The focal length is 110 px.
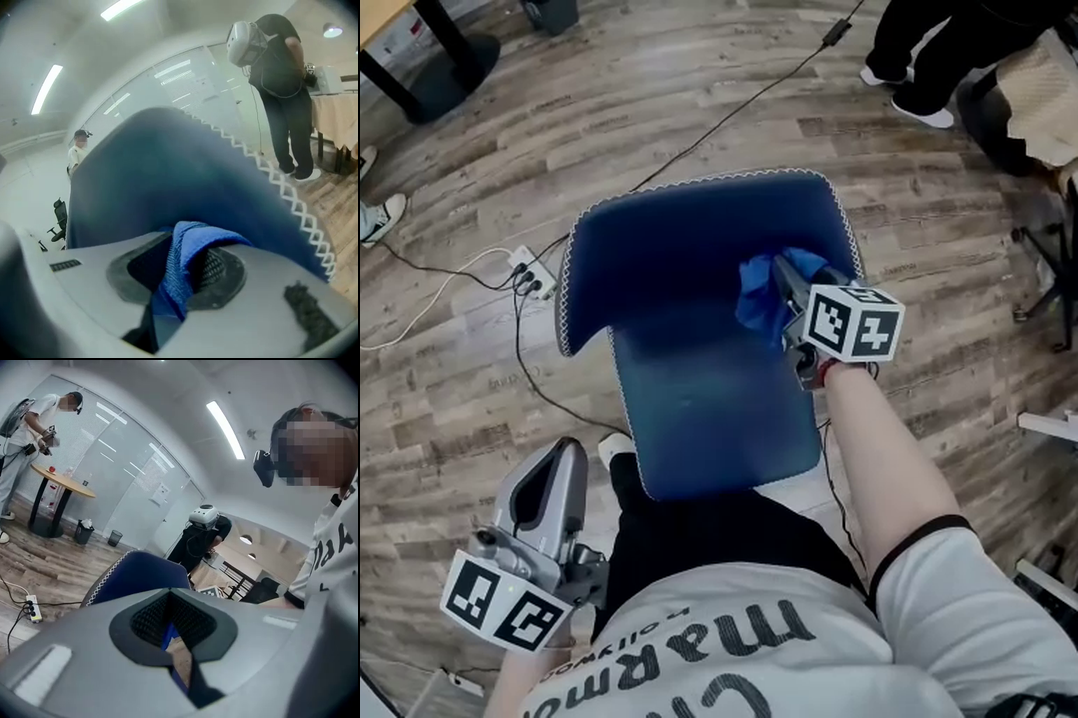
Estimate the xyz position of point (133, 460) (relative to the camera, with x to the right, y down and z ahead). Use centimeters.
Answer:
(-85.9, -155.7, 166.8)

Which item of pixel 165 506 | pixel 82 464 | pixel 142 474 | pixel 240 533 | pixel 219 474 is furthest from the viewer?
pixel 240 533

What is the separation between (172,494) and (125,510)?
1.229 m

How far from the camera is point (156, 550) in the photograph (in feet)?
10.029

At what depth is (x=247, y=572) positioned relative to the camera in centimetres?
645.5

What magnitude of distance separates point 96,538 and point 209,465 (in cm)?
360.7

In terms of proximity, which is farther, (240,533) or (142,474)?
(240,533)

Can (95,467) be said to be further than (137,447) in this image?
No

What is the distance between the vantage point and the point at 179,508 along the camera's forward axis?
2902 millimetres

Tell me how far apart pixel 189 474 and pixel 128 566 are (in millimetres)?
2923

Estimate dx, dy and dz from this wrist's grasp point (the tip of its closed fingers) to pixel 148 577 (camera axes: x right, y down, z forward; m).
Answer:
(-0.085, 0.062, 0.178)

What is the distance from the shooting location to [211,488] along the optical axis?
325.5 cm

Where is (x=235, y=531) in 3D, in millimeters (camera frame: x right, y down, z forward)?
(3849, -537, 6823)

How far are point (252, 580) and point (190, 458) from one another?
329.0 centimetres

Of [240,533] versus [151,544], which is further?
[240,533]

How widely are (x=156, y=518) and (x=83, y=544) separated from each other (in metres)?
1.711

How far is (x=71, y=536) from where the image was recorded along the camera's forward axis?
1152mm

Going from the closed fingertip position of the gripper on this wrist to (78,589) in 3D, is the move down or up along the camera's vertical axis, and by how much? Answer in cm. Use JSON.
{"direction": "down", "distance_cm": 42.1}

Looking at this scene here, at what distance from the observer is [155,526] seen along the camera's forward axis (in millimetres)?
2634

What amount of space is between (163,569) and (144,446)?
2454 millimetres

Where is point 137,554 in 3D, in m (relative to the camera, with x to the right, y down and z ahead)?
(-0.121, 0.045, 0.292)

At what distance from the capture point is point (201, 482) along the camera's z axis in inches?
114.88

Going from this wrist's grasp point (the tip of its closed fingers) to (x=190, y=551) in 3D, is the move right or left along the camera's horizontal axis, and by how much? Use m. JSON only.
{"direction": "right", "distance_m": 0.156}

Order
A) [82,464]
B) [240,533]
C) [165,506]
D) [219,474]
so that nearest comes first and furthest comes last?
1. [82,464]
2. [165,506]
3. [219,474]
4. [240,533]

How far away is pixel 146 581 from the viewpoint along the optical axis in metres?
0.279

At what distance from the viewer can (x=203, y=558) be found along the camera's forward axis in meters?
1.859

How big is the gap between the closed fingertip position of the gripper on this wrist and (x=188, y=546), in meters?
1.295
